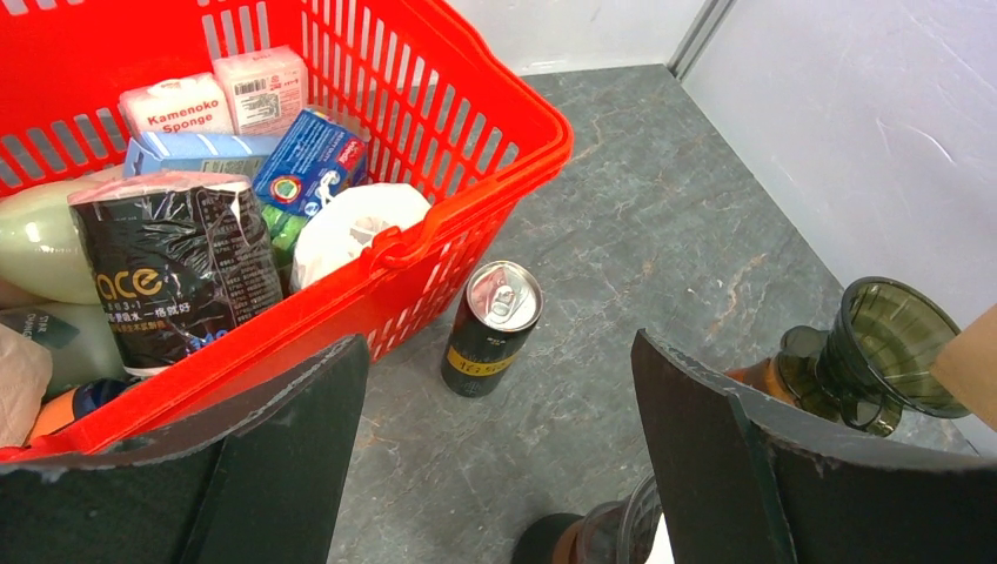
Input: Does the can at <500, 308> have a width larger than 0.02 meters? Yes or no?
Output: Yes.
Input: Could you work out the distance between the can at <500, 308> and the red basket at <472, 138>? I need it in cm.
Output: About 12.6 centimeters.
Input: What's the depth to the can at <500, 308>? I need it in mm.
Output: Depth: 345 millimeters.
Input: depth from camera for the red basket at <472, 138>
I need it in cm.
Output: It's about 36.8 centimeters away.
